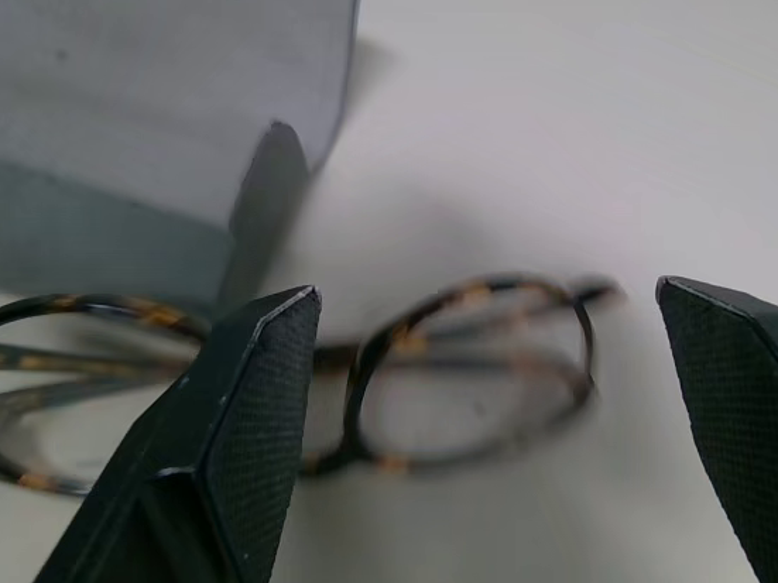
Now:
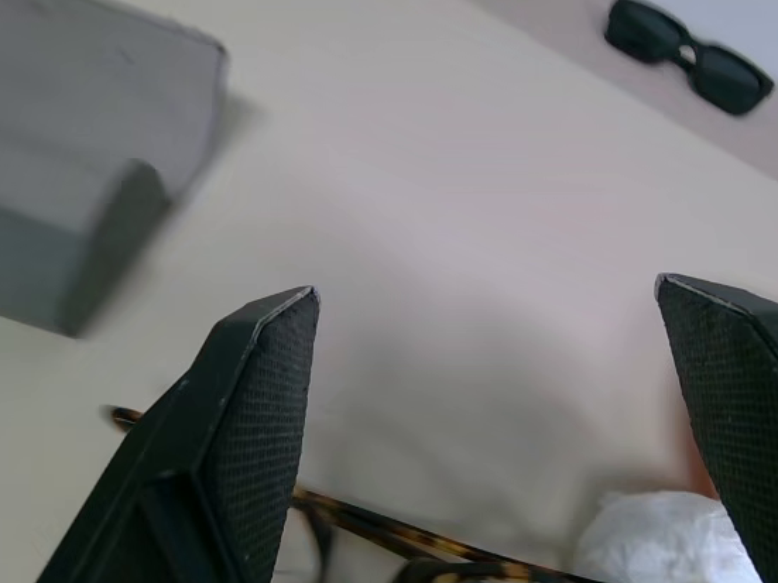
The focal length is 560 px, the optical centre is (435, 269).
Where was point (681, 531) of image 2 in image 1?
out of view
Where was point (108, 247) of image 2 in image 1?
[258, 234]
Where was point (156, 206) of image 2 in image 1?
[299, 175]
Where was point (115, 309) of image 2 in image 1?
hidden
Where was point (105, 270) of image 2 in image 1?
[255, 262]
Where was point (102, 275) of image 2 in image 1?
[253, 270]
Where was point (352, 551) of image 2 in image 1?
out of view
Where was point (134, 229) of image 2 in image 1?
[282, 207]
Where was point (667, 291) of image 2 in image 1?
on the gripper
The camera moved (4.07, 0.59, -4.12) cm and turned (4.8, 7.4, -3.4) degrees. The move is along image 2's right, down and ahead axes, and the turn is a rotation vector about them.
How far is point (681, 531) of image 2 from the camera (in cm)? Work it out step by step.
Same point in image 1: out of view, so can't triangulate
Depth ≈ 14.8 cm
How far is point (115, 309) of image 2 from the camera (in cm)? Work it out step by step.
Same point in image 1: hidden, so can't triangulate
Depth ≈ 17.1 cm
